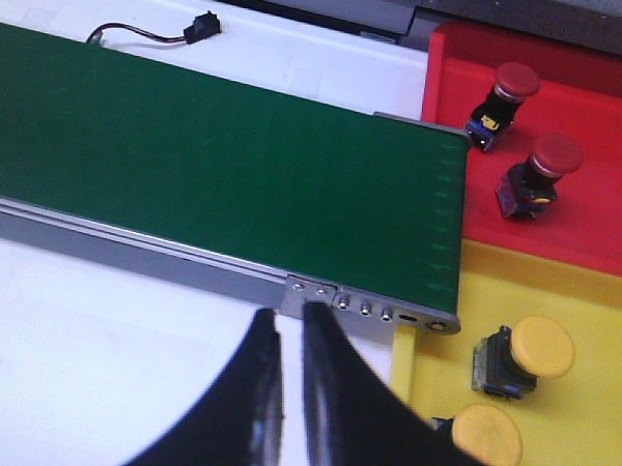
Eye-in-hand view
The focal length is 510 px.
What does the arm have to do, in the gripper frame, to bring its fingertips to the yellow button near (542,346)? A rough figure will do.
Right 15 centimetres, down 12 centimetres and forward 16 centimetres

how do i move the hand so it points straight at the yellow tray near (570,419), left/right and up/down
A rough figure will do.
Right 20 centimetres and down 20 centimetres

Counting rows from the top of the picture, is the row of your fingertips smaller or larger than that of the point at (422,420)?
Smaller

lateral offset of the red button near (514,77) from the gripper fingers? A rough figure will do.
Right 18 centimetres

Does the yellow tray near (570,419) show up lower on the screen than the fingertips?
Yes

